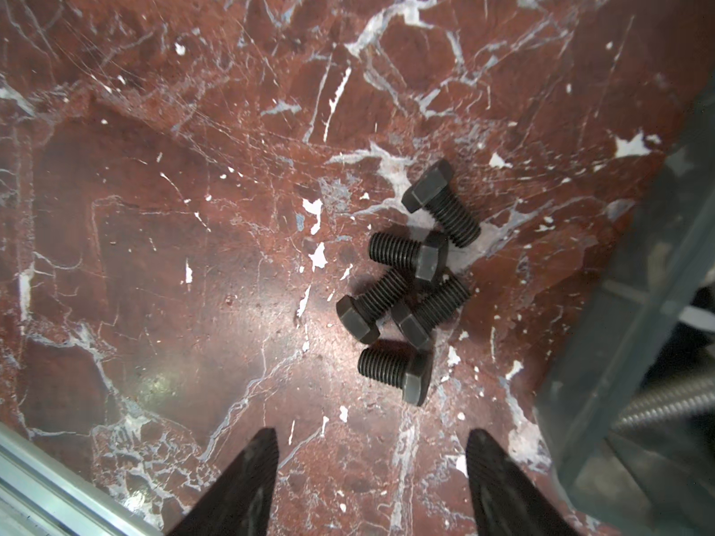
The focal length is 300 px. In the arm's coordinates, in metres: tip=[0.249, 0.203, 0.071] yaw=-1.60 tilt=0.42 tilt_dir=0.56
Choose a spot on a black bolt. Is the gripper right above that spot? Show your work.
Black bolt: at (428, 194)
Spot straight below the gripper: (396, 374)
Error right in the image ≈ 0.014 m
Error up in the image ≈ 0.075 m
Image right, in the arm's axes = (cos(yaw), sin(yaw)) = (cos(-1.60), sin(-1.60)) = (-0.029, -1.000)
Image up, in the arm's axes = (-sin(yaw), cos(yaw)) = (1.000, -0.029)
Move = error right × image right + error up × image up = 0.014 × (-0.029, -1.000) + 0.075 × (1.000, -0.029) = (0.075, -0.016) m
New position = tip + move = (0.249, 0.203) + (0.075, -0.016) = (0.324, 0.187) m
Distance to move = √(0.075² + (-0.016)²) = 0.077 m
Lined up (within 0.02 m)? 0.077 ≥ 0.02, so no
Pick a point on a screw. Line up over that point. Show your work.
Screw: at (404, 253)
Spot straight below the gripper: (396, 374)
Error right in the image ≈ 0.003 m
Error up in the image ≈ 0.052 m
Image right, in the arm's axes = (cos(yaw), sin(yaw)) = (cos(-1.60), sin(-1.60)) = (-0.029, -1.000)
Image up, in the arm's axes = (-sin(yaw), cos(yaw)) = (1.000, -0.029)
Move = error right × image right + error up × image up = 0.003 × (-0.029, -1.000) + 0.052 × (1.000, -0.029) = (0.052, -0.005) m
New position = tip + move = (0.249, 0.203) + (0.052, -0.005) = (0.301, 0.198) m
Distance to move = √(0.052² + (-0.005)²) = 0.052 m
Lined up already (within 0.02 m)? 0.052 ≥ 0.02, so no
